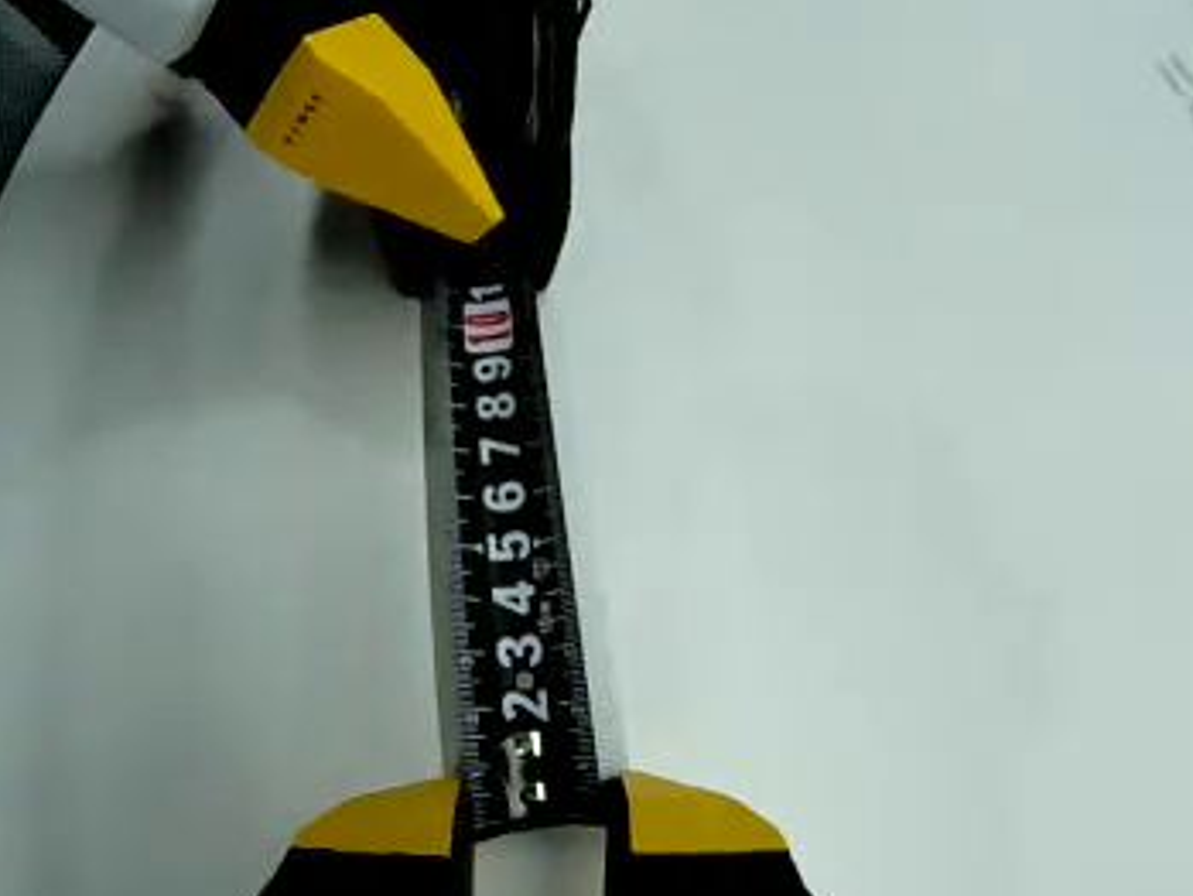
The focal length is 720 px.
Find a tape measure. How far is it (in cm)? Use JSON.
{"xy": [528, 771], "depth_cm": 10.6}
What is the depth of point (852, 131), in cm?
20.9
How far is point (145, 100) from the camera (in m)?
0.22
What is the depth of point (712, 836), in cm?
8.3
